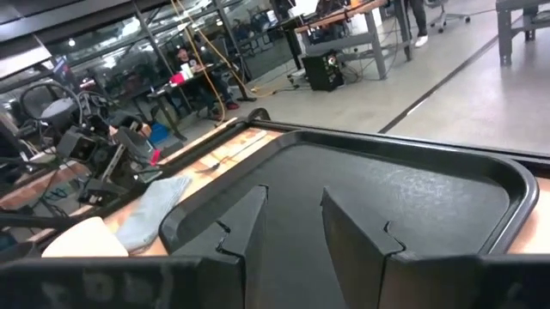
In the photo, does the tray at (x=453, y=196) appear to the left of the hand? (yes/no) No.
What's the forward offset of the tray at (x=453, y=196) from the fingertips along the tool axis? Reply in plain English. Approx. 18.5 cm.
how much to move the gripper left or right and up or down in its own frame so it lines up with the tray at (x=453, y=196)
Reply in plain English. It's 19.5 cm right and 10.2 cm down.
